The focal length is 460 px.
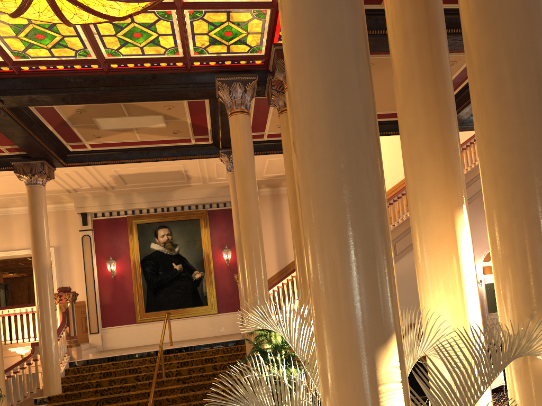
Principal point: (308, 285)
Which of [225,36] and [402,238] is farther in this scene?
[402,238]

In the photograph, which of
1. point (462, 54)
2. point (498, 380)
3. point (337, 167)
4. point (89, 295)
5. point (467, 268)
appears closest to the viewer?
point (337, 167)

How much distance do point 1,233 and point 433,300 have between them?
15614 millimetres

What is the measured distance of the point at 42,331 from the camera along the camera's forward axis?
9595 mm

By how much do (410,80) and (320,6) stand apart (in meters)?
1.17

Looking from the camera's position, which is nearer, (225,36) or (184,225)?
(225,36)

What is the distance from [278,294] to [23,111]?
9255 mm

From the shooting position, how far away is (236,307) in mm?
15163

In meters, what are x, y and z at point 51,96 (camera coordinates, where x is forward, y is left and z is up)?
(7.21, 4.05, 2.95)

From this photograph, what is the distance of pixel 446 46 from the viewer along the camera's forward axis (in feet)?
9.13

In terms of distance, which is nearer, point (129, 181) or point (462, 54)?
point (462, 54)

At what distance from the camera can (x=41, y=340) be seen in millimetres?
9591

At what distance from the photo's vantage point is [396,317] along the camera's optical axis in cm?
175

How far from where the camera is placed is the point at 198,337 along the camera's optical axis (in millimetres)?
14864

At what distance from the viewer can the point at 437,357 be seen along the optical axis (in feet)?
6.93

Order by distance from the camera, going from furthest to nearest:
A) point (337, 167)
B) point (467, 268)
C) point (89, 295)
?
point (89, 295), point (467, 268), point (337, 167)

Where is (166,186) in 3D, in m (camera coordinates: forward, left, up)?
(14.16, 4.36, 3.02)

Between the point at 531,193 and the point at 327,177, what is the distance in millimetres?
840

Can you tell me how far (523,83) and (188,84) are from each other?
676 centimetres

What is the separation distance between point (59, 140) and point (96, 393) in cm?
532

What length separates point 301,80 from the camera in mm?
1764

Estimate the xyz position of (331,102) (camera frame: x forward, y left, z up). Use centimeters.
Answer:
(171, -8, 68)

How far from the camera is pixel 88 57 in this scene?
22.3 ft
